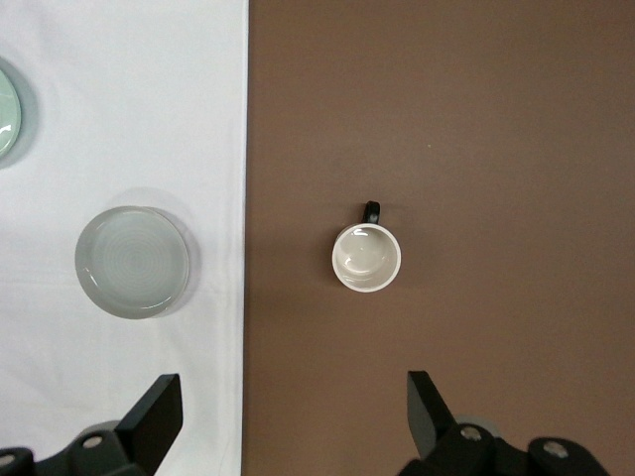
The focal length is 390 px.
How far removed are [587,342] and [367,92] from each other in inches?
20.88

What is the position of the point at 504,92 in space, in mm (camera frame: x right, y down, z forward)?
(279, -222, 576)

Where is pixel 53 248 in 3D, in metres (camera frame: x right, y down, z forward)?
(-0.439, 0.015, 0.626)

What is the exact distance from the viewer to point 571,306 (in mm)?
607

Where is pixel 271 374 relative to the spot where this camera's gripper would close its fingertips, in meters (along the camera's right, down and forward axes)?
(-0.070, 0.164, 0.473)

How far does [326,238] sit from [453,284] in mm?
215

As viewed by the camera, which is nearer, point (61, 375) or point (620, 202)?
point (620, 202)

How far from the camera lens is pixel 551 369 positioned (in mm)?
618

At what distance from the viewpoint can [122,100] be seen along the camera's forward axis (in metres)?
0.597

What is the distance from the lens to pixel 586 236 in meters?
0.594

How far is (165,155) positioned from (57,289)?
0.291 meters

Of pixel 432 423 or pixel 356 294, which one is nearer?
pixel 432 423

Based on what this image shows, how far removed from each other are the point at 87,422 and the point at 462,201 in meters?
0.730

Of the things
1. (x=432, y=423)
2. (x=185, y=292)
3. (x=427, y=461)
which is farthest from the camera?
(x=185, y=292)

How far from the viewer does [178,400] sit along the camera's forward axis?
0.146 meters

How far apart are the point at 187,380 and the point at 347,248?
350 mm

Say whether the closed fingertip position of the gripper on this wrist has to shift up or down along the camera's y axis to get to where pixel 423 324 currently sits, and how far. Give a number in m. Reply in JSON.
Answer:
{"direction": "down", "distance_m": 0.078}

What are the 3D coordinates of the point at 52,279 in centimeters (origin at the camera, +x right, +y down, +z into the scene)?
(-44.5, 6.6, 63.2)

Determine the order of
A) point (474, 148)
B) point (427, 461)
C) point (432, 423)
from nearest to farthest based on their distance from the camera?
point (427, 461) < point (432, 423) < point (474, 148)

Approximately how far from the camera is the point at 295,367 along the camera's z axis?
634 millimetres

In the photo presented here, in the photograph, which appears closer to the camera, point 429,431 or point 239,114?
point 429,431

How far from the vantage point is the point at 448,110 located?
1.909 feet

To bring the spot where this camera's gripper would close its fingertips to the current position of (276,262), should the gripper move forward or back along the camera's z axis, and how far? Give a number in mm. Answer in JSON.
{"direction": "forward", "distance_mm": 453}

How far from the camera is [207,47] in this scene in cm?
58.4

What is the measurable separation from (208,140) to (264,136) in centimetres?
8.7

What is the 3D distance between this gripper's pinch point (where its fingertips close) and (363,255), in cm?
45.2

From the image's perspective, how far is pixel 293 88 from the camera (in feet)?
1.924
